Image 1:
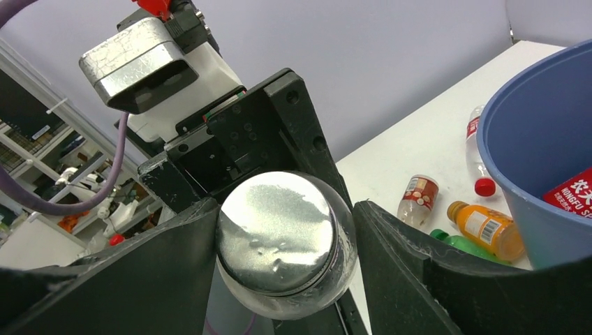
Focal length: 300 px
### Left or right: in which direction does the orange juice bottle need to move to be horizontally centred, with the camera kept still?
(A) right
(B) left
B

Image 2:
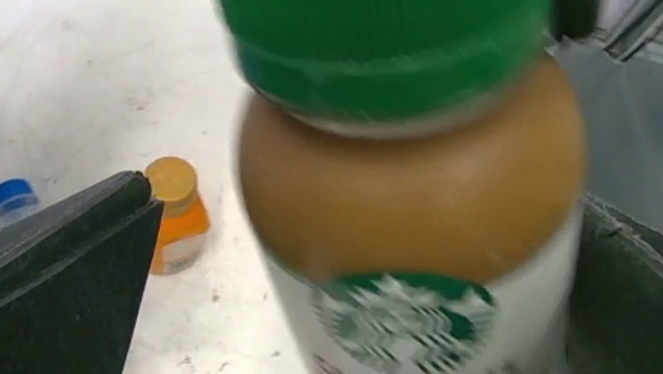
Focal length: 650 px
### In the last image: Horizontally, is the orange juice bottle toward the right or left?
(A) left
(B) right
A

